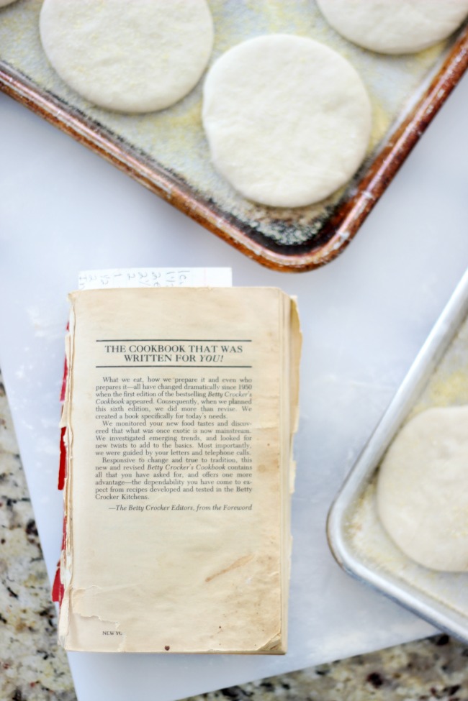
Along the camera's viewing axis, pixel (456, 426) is 0.501 m out.
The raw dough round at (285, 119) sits 0.506 m from the camera.
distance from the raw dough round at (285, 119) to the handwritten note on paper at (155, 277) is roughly 0.103 m
